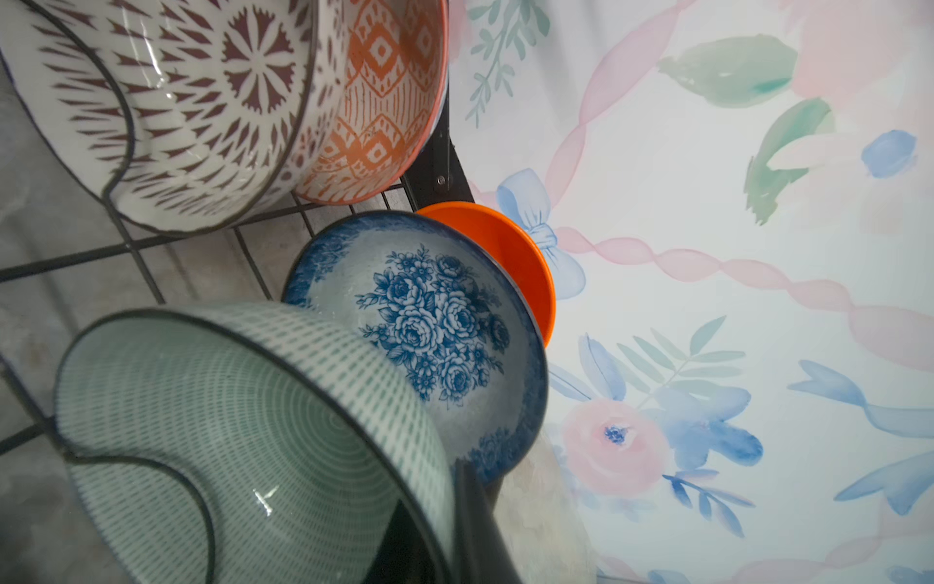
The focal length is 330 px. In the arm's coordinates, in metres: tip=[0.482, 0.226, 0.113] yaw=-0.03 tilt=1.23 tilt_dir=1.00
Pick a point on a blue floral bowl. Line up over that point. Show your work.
Blue floral bowl: pixel (387, 272)
Where the gripper would land: (303, 478)
Offset right in the image ≈ 0.016 m
Offset up in the image ≈ 0.088 m
Image right, in the arm's axes = (cos(yaw), sin(yaw)) = (cos(-0.03), sin(-0.03)) = (1.000, -0.030)
Image up, in the arm's axes = (-sin(yaw), cos(yaw)) = (0.030, 1.000)
Move = offset right × image right + offset up × image up = 0.016 × (1.000, -0.030) + 0.088 × (0.030, 1.000) = (0.019, 0.088) m
Goal = tip + move = (0.482, 0.226) + (0.019, 0.088) = (0.501, 0.314) m
Distance to move = √(0.019² + 0.088²) = 0.090 m
Lined up before moving (within 0.02 m)? 0.090 ≥ 0.02, so no
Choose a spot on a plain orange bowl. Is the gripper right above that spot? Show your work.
Plain orange bowl: pixel (475, 220)
Where the gripper would land: (303, 478)
Offset right in the image ≈ 0.043 m
Offset up in the image ≈ 0.119 m
Image right, in the arm's axes = (cos(yaw), sin(yaw)) = (cos(-0.03), sin(-0.03)) = (1.000, -0.030)
Image up, in the arm's axes = (-sin(yaw), cos(yaw)) = (0.030, 1.000)
Move = offset right × image right + offset up × image up = 0.043 × (1.000, -0.030) + 0.119 × (0.030, 1.000) = (0.047, 0.118) m
Goal = tip + move = (0.482, 0.226) + (0.047, 0.118) = (0.529, 0.344) m
Distance to move = √(0.047² + 0.118²) = 0.127 m
Lined up (within 0.02 m)? 0.127 ≥ 0.02, so no
